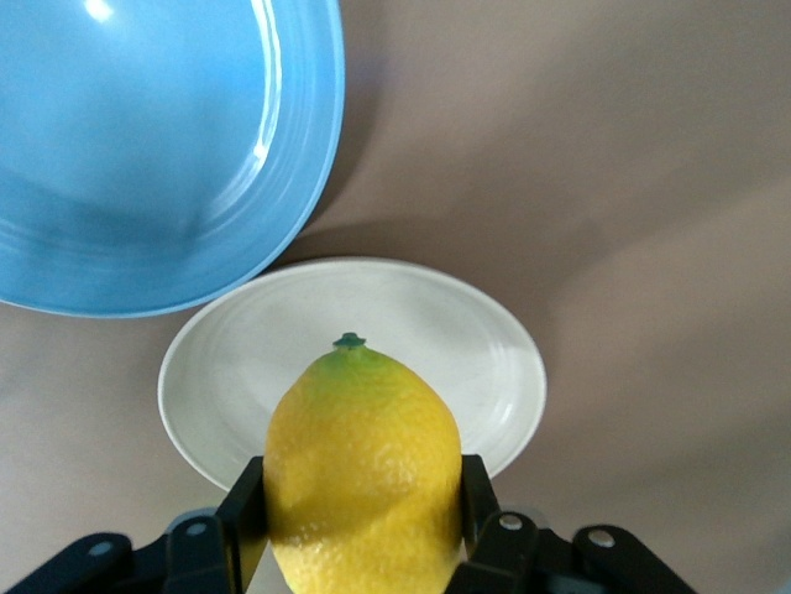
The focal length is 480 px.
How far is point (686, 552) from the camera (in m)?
0.412
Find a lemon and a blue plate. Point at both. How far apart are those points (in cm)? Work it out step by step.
Lemon: at (363, 446), depth: about 12.2 cm
Blue plate: at (171, 129), depth: about 17.9 cm
Gap across the image: about 12.7 cm
Depth gap = 17.9 - 12.2 = 5.7 cm
Total distance = sqrt(gap across the image^2 + depth gap^2) = sqrt(12.7^2 + 5.7^2) = 13.9 cm
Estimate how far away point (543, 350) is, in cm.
26.8
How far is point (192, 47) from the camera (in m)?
0.163
